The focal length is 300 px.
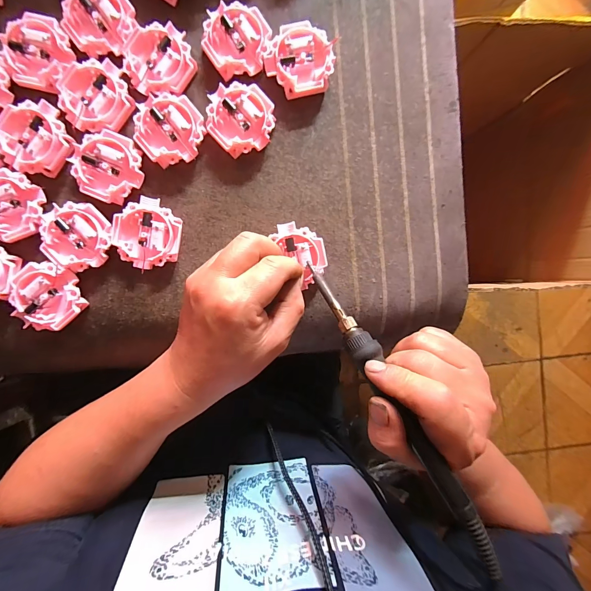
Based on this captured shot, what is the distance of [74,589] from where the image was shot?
19.1 centimetres

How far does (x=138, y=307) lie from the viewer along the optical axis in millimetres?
253

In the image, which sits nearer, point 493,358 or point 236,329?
point 236,329

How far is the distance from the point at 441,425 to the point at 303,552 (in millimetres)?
150

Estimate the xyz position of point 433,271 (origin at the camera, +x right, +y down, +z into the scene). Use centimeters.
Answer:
(12.1, -2.1, 27.4)

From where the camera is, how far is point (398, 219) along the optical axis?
27.0cm

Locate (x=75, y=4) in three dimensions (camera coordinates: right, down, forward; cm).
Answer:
(-16.9, -22.4, 22.5)

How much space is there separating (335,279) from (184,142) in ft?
0.55

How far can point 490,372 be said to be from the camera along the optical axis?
1.03 meters

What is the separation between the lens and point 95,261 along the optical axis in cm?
23.8

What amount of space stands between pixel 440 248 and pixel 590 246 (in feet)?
1.55

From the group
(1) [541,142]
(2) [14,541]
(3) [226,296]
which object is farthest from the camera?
(1) [541,142]

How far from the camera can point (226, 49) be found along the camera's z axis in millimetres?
239

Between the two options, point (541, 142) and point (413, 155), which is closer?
point (413, 155)

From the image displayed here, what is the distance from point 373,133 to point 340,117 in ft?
0.10

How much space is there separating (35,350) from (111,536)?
0.538ft

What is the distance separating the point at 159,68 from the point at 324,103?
0.13 m

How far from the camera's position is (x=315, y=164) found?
0.26 m

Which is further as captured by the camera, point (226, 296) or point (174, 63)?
point (174, 63)

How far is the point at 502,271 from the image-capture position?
0.72m

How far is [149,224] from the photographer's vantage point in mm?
237

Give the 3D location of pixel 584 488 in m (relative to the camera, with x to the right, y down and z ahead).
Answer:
(0.971, 0.647, 1.074)

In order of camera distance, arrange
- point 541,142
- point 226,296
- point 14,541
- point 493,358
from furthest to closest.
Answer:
point 493,358 > point 541,142 > point 14,541 > point 226,296
